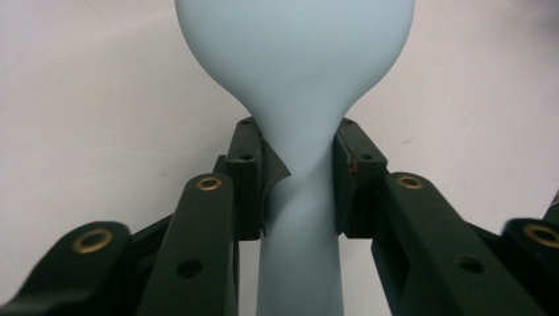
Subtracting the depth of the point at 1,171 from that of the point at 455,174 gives forty-one millimetres.
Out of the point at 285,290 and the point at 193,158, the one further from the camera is the point at 193,158.
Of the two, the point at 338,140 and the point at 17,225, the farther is the point at 17,225.
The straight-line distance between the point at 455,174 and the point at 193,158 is one hundred sixty-two millimetres.
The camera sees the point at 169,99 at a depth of one hundred seventy-two millimetres.
